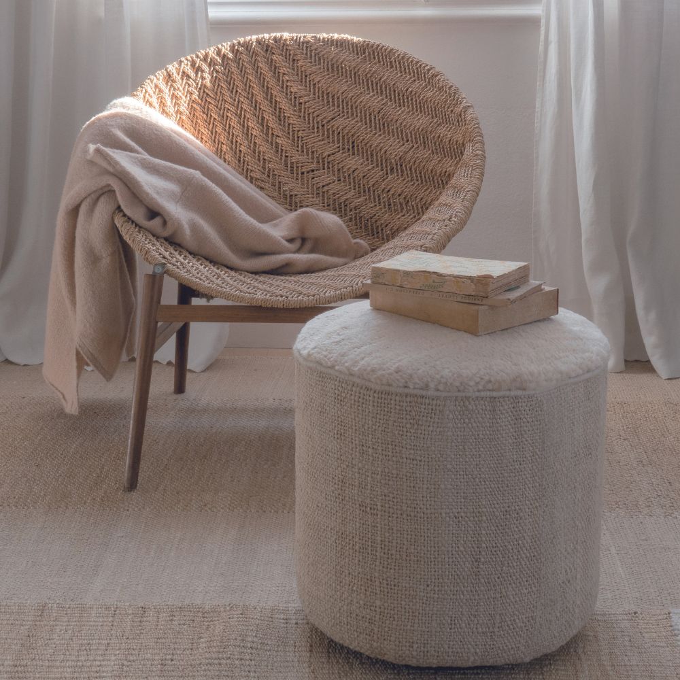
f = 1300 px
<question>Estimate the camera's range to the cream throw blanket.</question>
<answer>Approximately 228 cm.</answer>
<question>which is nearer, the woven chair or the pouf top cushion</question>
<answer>The pouf top cushion.</answer>
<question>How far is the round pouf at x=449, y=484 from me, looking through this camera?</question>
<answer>Approximately 163 cm.</answer>
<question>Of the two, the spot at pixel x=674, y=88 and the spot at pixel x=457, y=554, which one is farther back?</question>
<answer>The spot at pixel x=674, y=88.</answer>
